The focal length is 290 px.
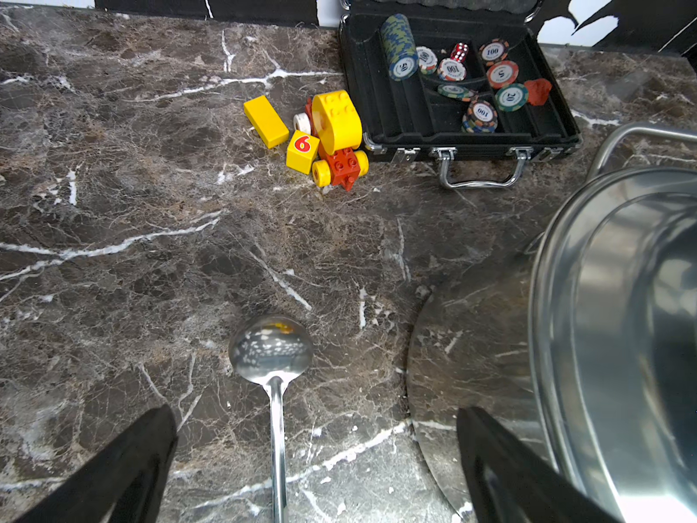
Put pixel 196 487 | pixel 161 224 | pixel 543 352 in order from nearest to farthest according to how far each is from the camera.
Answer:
pixel 543 352, pixel 196 487, pixel 161 224

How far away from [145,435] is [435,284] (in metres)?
0.302

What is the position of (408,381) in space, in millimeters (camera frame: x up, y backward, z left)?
(-106, -288, -54)

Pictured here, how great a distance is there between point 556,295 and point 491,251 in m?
0.223

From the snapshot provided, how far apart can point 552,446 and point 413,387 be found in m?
0.158

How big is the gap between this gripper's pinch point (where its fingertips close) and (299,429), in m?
0.190

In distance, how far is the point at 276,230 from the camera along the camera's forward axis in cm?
31.0

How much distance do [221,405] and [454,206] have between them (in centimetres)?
32.7

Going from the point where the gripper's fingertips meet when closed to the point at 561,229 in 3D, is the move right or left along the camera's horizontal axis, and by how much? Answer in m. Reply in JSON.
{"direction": "right", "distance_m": 0.124}

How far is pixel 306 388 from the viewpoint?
27.1 cm

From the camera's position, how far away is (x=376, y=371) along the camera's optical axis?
29.2 cm

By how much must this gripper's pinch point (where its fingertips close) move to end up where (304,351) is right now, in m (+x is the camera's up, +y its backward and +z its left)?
(-0.023, -0.153, 0.027)

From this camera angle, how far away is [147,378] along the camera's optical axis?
239mm

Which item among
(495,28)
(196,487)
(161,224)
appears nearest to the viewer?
(196,487)

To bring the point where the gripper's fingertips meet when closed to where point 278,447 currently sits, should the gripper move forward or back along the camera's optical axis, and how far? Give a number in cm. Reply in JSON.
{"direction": "forward", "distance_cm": 12.5}

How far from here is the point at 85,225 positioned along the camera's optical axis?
0.858 feet

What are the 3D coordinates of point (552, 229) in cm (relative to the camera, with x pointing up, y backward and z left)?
(1.6, -17.4, -10.9)

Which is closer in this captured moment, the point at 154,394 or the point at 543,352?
the point at 543,352

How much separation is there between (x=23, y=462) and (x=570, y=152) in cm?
64.3

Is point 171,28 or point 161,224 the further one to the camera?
point 171,28

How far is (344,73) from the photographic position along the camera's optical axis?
0.403 metres

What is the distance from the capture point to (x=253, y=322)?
25.5cm

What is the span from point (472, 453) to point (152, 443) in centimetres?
9.3

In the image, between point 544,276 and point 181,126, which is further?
point 181,126

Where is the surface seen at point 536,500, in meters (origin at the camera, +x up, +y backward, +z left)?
(-0.049, -0.070, -0.040)

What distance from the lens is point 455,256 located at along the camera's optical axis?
35.4cm

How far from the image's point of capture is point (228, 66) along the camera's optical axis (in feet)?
1.188
